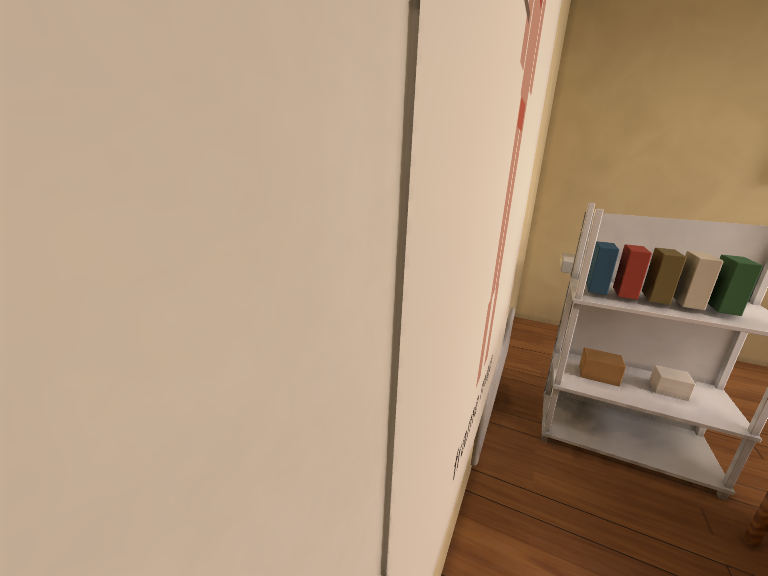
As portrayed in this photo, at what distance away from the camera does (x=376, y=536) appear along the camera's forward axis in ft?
1.134

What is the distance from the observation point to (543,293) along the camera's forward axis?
330.4 centimetres

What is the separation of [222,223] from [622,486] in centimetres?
215.2

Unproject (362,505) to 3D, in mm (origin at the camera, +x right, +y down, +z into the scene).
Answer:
(-18, 184, 292)

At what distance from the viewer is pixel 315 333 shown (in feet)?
0.590

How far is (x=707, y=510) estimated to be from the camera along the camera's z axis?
5.022 feet

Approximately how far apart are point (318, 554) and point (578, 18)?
3612mm

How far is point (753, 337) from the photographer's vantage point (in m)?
2.724

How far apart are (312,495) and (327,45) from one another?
0.238m

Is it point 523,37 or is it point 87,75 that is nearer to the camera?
point 87,75

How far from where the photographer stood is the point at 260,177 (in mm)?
128

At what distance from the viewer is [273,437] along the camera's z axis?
0.534 ft

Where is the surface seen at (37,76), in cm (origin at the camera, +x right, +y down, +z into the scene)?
(-7.1, -4.3, 7.0)

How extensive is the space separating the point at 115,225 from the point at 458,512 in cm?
173.1

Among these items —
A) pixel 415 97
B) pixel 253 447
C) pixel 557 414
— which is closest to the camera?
pixel 253 447

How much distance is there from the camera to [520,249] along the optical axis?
7.532ft

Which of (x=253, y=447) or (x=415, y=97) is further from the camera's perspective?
(x=415, y=97)

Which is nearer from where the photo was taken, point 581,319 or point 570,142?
point 581,319

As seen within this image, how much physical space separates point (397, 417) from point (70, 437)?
25.9 cm

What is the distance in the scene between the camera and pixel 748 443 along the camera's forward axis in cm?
148.0

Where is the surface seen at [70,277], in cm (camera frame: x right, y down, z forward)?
(-7.4, -0.2, 8.1)

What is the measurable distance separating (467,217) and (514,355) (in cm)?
257.7

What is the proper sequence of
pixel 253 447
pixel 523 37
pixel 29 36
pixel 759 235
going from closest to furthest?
pixel 29 36
pixel 253 447
pixel 523 37
pixel 759 235
